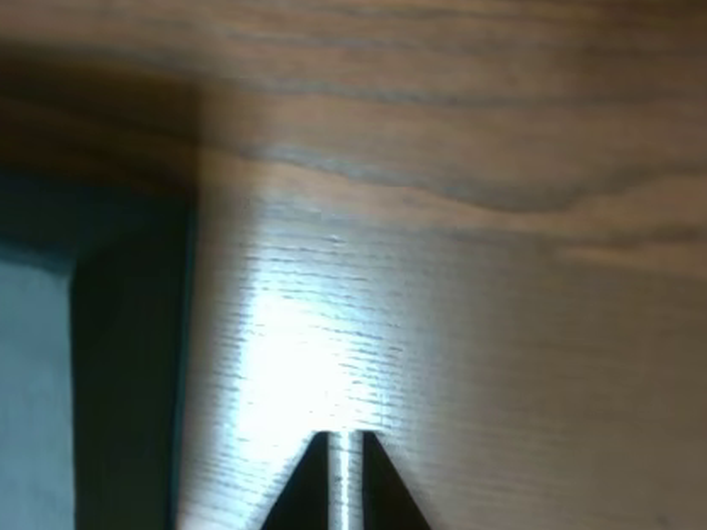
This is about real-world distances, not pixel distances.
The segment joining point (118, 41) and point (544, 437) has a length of 23cm.
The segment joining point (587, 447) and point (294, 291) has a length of 14cm.
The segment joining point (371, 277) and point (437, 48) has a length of 9cm.
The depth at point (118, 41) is 21cm.
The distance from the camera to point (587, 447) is 23cm.
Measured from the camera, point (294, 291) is 23cm away.
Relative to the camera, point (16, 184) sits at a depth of 21cm.
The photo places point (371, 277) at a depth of 22cm.
